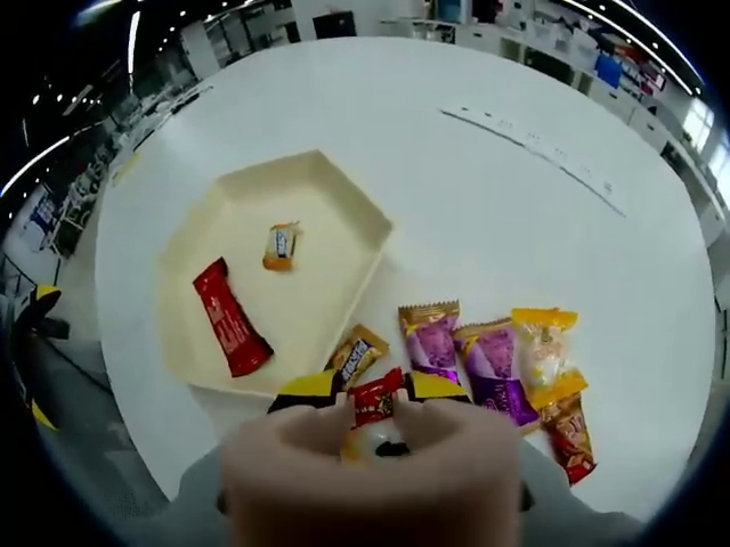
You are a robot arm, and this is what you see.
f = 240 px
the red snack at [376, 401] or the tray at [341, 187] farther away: tray
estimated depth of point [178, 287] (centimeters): 17.3
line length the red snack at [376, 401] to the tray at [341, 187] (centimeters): 15.2
